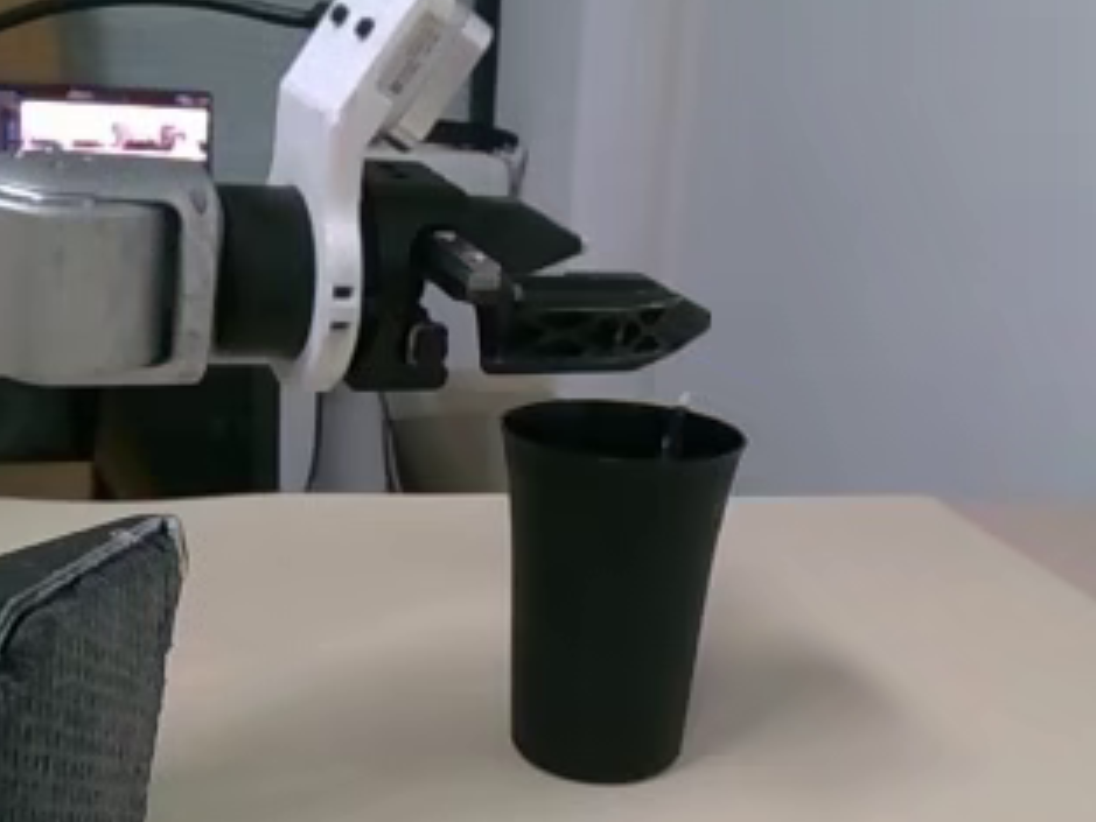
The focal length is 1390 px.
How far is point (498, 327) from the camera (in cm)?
38.1
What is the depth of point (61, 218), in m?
0.333
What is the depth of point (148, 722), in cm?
9.1
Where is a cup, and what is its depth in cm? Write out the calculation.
Location: (625, 634)
Endpoints: (512, 591), (705, 591)
Span in the image = 705 − 512 = 193 px
True span ≈ 6.2 cm
Distance = focal length × true span ÷ span in the image = 1390 × 6.2 ÷ 193 = 44.7 cm
